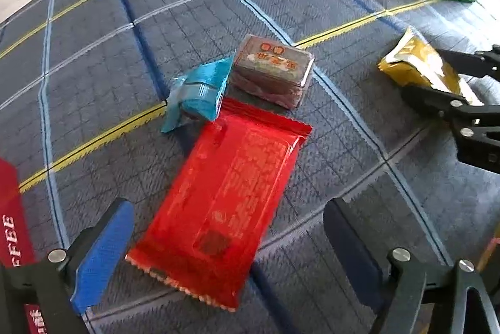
Prompt: As the camera sees it, how much left or right, up or down, and forward or back does the red packet at x=200, y=244 need to travel to get to the yellow packet at x=413, y=61? Answer in inches.
Response: 5.7 in to the right; 4.1 in up; 1.2 in forward

Prompt: Is the red packet at x=200, y=244 narrow enough for a parallel gripper with a 4 in stroke?
Response: yes

Prompt: Considering only the image's vertical axis, to reach the red packet at x=200, y=244, which way does the blue packet at x=195, y=96 need to move?
Response: down

Prompt: one word, left or right: which side of the yellow packet at x=413, y=61 is the blue packet at x=195, y=96 on in the picture?
Response: left

